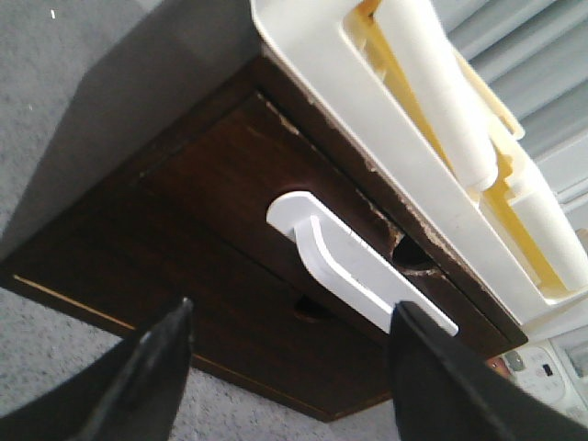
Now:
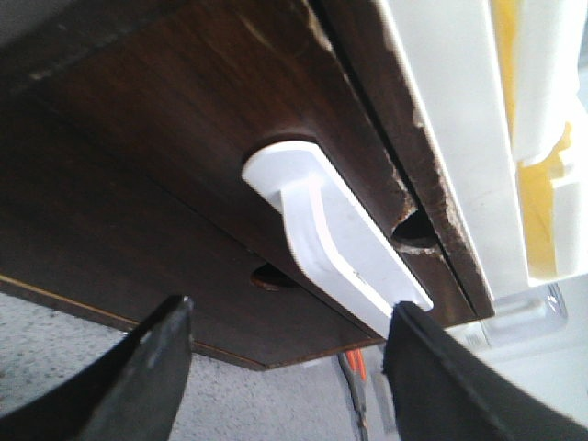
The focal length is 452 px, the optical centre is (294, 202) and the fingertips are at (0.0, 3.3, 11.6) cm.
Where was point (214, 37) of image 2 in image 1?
[233, 138]
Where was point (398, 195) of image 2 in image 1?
[382, 223]
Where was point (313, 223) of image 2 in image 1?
[315, 241]
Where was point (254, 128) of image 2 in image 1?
[268, 187]
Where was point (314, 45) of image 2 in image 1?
[288, 132]
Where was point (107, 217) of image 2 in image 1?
[185, 263]
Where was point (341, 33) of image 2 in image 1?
[302, 124]
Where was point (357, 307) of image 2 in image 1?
[365, 306]
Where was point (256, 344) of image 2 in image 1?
[316, 387]
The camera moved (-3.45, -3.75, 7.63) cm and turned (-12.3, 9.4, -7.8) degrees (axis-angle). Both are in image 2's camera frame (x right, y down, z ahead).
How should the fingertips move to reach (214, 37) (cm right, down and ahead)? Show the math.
Same point in image 1: (233, 138)
Lens distortion: small
Corrected for the turn = (233, 138) rotated by (12.3, -9.4, 7.8) degrees = (166, 16)
Disparity in x = 166 - 214 = -48 px
Pixels from centre = 166 - 294 = -128 px
Depth = (focal length * move right - pixels from centre * move ahead) / disparity = (452 * (-3.45) - (-128) * 7.63) / (-48) = (-1559.4 - (-976.64)) / (-48) = -582.76 / (-48) = 12.1 cm
Right of the camera = (x - centre x) * depth / focal length = (214 - 294) * 12.1 / 452 = -2.1 cm
Down from the camera = (y - centre y) * depth / focal length = (37 - 202) * 12.1 / 452 = -4.4 cm
From the fingertips = (right, down, depth) - fingertips = (-2.1, -4.4, 12.1) - (0.0, 3.3, 11.6) = (-2.1, -7.7, 0.5) cm
Between the fingers? no
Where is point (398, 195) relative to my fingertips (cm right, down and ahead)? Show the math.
Same point in image 1: (382, 223)
Lens distortion: small
Corrected for the turn = (382, 223) rotated by (12.3, -9.4, 7.8) degrees = (310, 133)
Disparity in x = 310 - 398 = -88 px
Pixels from centre = 310 - 294 = 16 px
Depth = (focal length * move right - pixels from centre * move ahead) / disparity = (452 * (-3.45) - 16 * 7.63) / (-88) = (-1559.4 - 122.08) / (-88) = -1681.48 / (-88) = 19.1 cm
Right of the camera = (x - centre x) * depth / focal length = (398 - 294) * 19.1 / 452 = 4.4 cm
Down from the camera = (y - centre y) * depth / focal length = (195 - 202) * 19.1 / 452 = -0.3 cm
From the fingertips = (right, down, depth) - fingertips = (4.4, -0.3, 19.1) - (0.0, 3.3, 11.6) = (4.4, -3.6, 7.5) cm
Between the fingers? no
